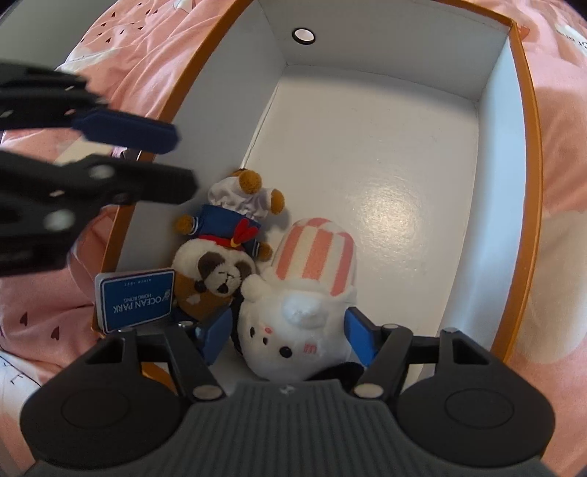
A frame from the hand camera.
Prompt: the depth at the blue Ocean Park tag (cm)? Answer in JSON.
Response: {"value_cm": 16.3}

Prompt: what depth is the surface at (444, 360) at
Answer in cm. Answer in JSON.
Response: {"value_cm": 6.5}

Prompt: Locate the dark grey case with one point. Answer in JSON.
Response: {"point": null}

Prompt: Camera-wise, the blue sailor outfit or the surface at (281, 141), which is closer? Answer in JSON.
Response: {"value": "blue sailor outfit"}

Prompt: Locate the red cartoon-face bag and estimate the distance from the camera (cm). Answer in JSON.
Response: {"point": null, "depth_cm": null}

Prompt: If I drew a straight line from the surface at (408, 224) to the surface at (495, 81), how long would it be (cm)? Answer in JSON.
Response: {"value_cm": 14.5}

